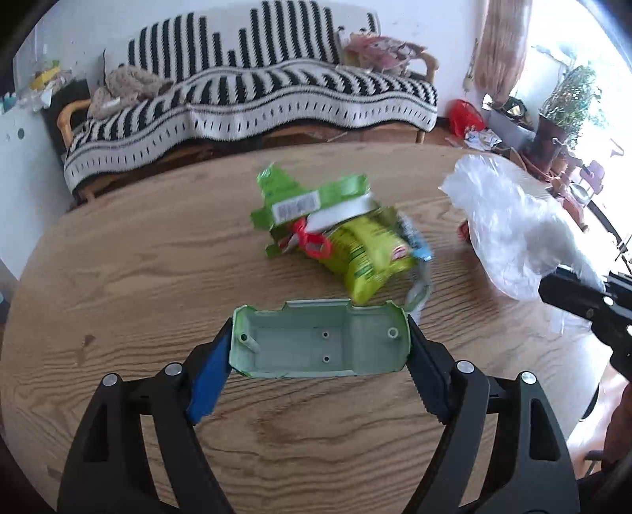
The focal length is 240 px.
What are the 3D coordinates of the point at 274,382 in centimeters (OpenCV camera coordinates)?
(-3.0, 9.1, 15.7)

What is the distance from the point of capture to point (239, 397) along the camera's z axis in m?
0.147

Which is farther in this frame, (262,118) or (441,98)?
(441,98)

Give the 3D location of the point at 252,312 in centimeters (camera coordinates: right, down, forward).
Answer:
(-2.8, 2.5, 10.2)

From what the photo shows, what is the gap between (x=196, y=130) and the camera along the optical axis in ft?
2.156

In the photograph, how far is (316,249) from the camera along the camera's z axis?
18.4cm

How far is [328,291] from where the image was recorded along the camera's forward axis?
8.18 inches

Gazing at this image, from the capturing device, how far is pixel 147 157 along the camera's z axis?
654 mm

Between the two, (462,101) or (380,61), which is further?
(462,101)

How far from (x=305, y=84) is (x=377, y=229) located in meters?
0.778

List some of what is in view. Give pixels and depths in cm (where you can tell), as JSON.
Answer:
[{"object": "black-and-white striped cover", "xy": [252, 91], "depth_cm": 66.6}, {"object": "pale green plastic toy-car shell", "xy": [320, 342], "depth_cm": 9.7}, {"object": "round wooden table", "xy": [138, 276], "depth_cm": 20.6}, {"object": "red ring", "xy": [313, 241]}]

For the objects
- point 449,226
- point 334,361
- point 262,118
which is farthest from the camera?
point 262,118

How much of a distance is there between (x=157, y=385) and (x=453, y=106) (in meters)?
2.476

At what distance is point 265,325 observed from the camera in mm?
99

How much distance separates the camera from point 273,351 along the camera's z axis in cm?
9.4

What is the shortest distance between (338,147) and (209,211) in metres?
0.237

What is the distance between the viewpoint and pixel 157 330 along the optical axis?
0.173 m

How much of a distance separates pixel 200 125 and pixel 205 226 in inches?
24.46
